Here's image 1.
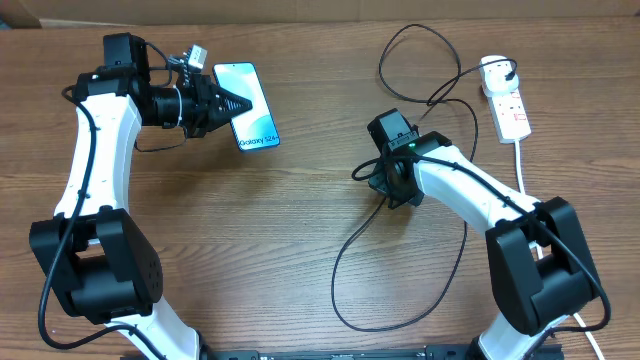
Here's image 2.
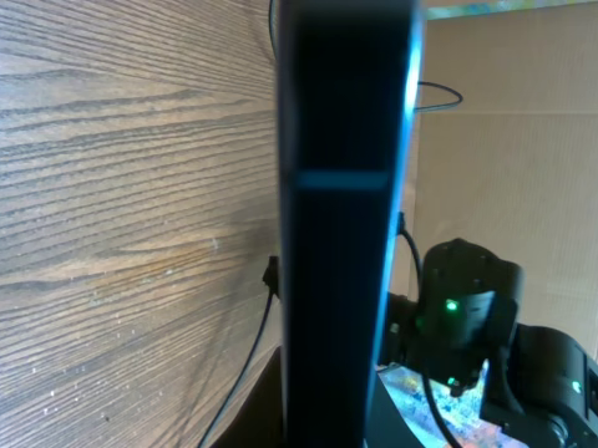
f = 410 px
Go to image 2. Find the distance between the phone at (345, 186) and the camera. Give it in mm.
45 mm
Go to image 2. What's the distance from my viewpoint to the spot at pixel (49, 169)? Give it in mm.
246 mm
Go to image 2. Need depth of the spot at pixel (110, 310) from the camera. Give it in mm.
293 mm
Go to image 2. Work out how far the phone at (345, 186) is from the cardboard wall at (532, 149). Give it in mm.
982 mm
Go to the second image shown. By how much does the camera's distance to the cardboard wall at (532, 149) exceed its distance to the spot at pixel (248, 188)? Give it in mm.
453 mm
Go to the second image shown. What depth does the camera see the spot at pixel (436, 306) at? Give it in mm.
285 mm
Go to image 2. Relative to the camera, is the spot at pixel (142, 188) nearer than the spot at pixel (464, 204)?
Yes
